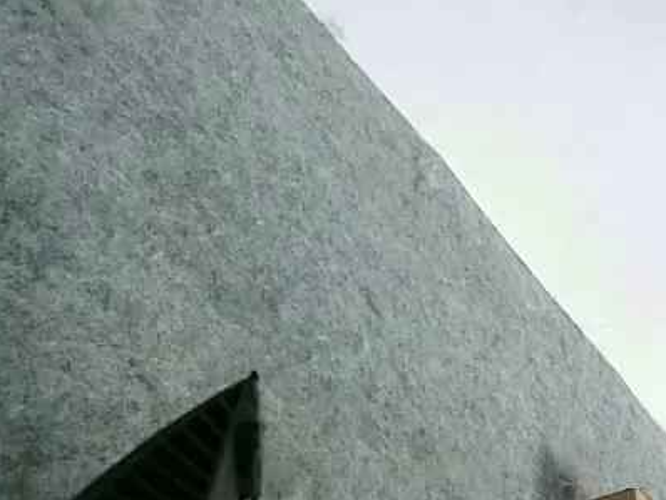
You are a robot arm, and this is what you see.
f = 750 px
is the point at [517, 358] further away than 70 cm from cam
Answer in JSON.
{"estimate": false}
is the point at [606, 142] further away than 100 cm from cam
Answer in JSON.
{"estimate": false}
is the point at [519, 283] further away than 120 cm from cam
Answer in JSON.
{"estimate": false}
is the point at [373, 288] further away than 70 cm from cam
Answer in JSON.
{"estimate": false}
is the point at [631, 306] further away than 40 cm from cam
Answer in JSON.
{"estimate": true}
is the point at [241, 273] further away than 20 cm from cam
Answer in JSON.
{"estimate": true}
